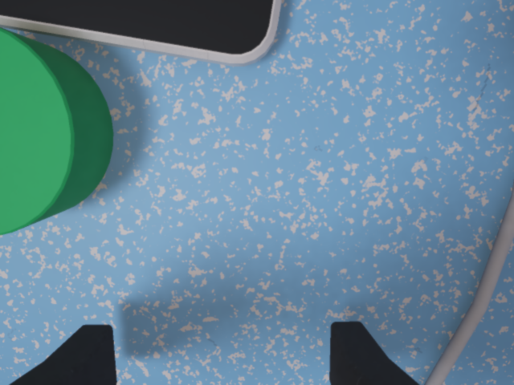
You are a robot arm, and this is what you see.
(1) What's the left-right and up-down distance between where the gripper is pointing and the spot at pixel column 365, row 223?
Solution: Right 42 millimeters; up 36 millimeters.
(2) sideways + vertical offset from gripper axis to the spot at pixel column 22, row 324
Solution: Left 65 millimeters; up 2 millimeters.
(3) does the gripper need to shift left to line up with the spot at pixel column 283, row 3
Return a boolean.
Solution: False
(4) How deep is the spot at pixel column 283, row 3 relative to the fingertips, in the gripper's pointing direction?
Solution: About 11 millimeters.
(5) Estimate the distance between the camera and the spot at pixel column 22, row 324.
Solution: About 121 millimeters.
(6) How far up or down in the gripper frame must the TCP shift to be aligned with the spot at pixel column 283, row 3?
Solution: Up 97 millimeters.
